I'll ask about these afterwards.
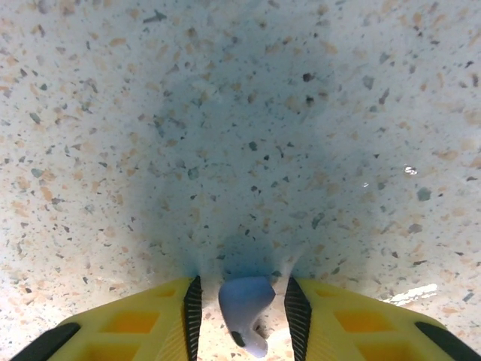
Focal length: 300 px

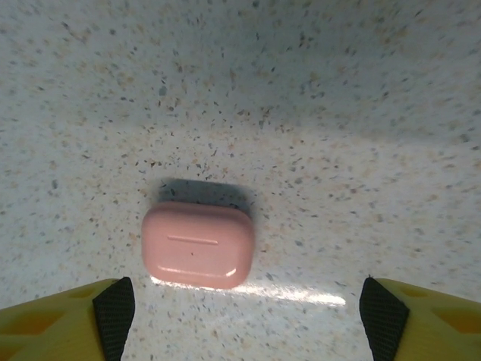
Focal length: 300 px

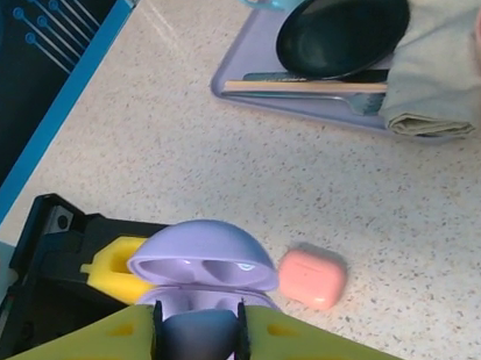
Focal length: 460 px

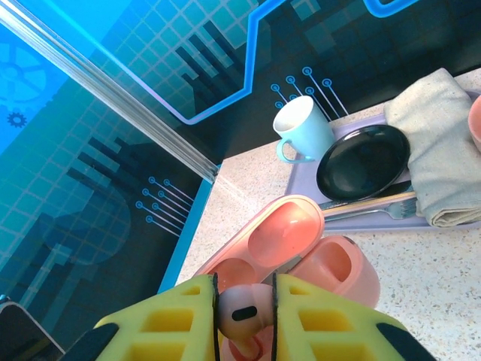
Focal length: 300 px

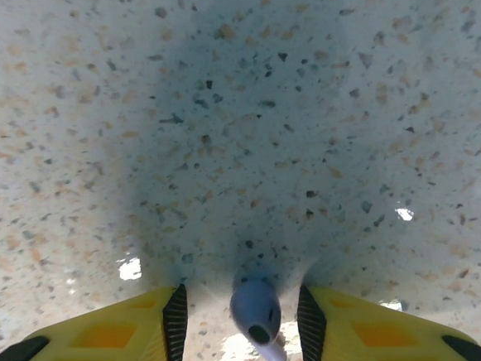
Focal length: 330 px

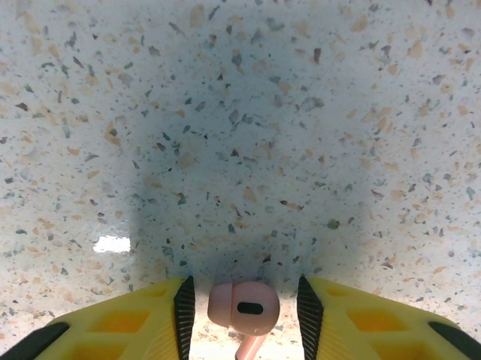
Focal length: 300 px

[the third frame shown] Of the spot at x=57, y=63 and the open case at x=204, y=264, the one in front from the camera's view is the open case at x=204, y=264.
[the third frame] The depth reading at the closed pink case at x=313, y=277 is 40.7 centimetres.
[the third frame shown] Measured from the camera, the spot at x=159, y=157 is 58.4 centimetres away.
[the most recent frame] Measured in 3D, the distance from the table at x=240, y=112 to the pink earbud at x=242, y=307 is 5.5 centimetres.
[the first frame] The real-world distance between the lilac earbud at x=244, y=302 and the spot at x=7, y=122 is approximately 8.2 centimetres.
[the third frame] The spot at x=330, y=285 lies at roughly 40.0 centimetres from the camera.
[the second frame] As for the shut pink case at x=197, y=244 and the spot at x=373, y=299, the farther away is the shut pink case at x=197, y=244.
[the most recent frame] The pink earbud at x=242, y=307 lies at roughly 8.4 centimetres from the camera.
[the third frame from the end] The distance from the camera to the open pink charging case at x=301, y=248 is 10.4 centimetres.
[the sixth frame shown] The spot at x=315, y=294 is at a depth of 7.6 centimetres.
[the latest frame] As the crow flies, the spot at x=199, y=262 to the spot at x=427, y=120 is 7.7 centimetres.
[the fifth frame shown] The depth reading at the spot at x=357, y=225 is 8.2 centimetres.
